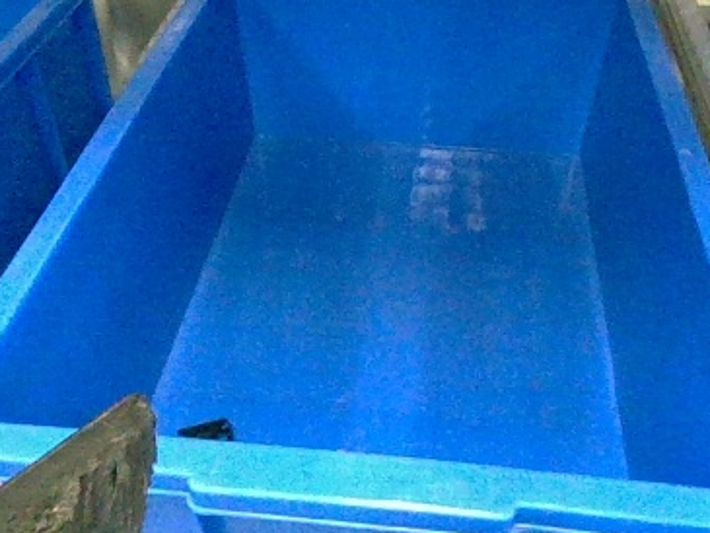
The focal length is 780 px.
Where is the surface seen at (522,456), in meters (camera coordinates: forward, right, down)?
(0.489, 0.107, 0.120)

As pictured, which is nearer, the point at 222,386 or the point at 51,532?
the point at 51,532

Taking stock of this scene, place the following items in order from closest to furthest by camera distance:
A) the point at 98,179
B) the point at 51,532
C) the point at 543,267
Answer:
the point at 51,532 < the point at 98,179 < the point at 543,267

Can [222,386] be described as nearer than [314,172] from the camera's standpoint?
Yes

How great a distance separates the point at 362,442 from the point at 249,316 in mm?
141

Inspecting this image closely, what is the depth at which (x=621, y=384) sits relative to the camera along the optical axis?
0.513 m

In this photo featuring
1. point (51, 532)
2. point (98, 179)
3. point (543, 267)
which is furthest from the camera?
point (543, 267)

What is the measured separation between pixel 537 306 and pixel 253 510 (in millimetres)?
351

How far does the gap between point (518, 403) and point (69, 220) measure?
0.304 metres

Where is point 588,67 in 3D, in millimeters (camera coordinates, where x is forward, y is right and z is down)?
(687, 211, -180)

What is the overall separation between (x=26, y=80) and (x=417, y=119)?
13.53 inches

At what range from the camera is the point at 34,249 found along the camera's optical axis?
1.256 ft

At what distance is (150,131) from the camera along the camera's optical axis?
50.6cm

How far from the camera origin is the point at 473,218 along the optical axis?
67.1 cm

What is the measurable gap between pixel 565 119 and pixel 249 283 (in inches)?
13.16

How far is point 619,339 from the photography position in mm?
532

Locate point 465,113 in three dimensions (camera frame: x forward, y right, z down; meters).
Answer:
(0.729, 0.105, -0.144)

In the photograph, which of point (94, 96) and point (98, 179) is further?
point (94, 96)

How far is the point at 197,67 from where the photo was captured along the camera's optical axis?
59.9 cm

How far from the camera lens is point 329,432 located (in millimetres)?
503

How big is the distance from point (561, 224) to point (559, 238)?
0.019 m

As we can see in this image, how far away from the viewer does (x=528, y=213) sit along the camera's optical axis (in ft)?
2.221

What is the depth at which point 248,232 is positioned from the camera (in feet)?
2.159
